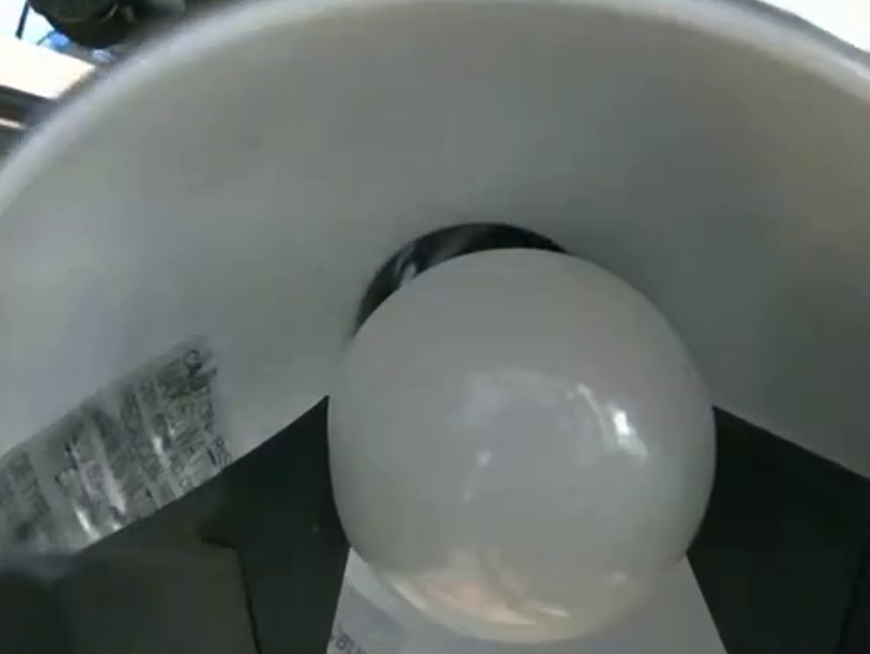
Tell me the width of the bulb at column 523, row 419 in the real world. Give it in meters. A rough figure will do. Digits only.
0.05
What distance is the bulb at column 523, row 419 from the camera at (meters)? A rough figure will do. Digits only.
0.07
